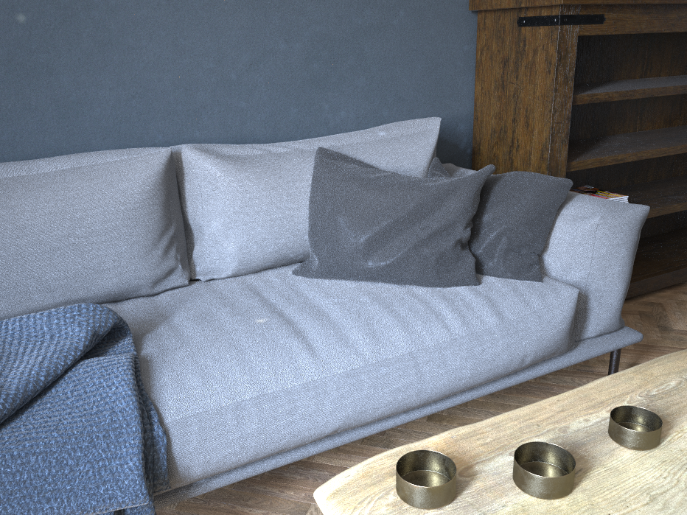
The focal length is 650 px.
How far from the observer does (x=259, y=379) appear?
1.37 m

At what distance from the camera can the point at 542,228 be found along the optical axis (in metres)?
1.81

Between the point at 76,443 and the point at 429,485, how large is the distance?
0.70 m

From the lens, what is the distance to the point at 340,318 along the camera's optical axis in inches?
62.5

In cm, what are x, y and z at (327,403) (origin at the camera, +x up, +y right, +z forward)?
(-31, -3, 138)

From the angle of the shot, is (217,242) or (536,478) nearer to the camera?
(536,478)

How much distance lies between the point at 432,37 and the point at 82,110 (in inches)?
48.5

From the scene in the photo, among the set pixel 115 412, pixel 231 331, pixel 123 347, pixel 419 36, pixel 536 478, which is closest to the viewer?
pixel 536 478

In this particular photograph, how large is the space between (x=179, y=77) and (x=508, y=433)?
60.4 inches

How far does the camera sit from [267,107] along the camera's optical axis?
2.14 metres

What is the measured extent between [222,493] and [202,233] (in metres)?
0.70

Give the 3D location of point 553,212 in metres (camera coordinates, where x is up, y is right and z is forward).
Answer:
(0.13, 0.59, 1.82)

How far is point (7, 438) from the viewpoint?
1.14m

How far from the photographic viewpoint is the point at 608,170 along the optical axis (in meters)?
2.94

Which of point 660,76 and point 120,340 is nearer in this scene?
point 120,340

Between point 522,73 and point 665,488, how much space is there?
5.80 ft

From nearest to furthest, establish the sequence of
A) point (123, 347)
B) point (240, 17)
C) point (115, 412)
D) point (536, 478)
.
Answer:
point (536, 478)
point (115, 412)
point (123, 347)
point (240, 17)

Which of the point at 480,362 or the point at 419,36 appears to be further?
the point at 419,36

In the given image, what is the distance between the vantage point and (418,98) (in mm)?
2411

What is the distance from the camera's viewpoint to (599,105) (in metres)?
2.80

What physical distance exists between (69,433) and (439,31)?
6.10 feet

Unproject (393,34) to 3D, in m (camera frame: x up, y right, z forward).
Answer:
(0.78, 0.17, 2.29)

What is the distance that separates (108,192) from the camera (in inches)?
64.2
